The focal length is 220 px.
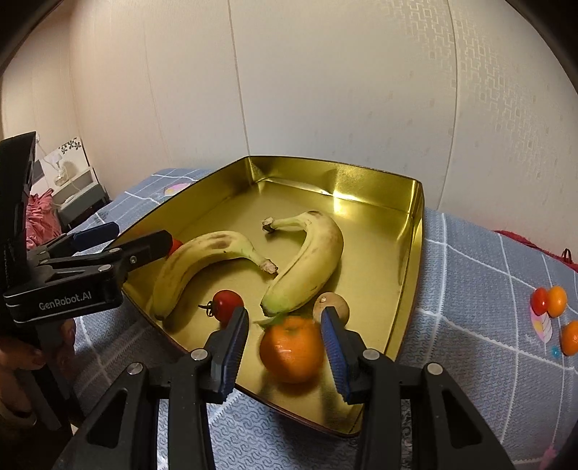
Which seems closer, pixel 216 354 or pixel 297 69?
pixel 216 354

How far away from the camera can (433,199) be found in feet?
0.975

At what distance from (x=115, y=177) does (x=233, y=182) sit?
1.364 metres

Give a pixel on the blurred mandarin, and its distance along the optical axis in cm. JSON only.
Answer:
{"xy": [291, 351], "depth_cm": 11.3}

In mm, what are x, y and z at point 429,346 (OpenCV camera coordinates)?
(108, 71, 129)

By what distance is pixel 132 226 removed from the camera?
0.215 metres

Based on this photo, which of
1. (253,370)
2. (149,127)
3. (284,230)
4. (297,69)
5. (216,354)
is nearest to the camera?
(216,354)

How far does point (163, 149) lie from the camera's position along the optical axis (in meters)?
0.620

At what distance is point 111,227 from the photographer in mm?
180

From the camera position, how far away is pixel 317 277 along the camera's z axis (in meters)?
0.165

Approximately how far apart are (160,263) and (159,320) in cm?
9.1

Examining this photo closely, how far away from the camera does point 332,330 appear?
94 millimetres

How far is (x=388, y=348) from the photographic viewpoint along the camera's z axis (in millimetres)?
131

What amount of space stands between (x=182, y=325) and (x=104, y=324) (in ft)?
0.334

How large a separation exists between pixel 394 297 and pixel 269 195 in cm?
23.2

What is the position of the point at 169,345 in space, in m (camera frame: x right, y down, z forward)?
(-0.093, 0.076, 0.153)

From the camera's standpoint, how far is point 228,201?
13.04 inches

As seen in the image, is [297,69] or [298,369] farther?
[297,69]
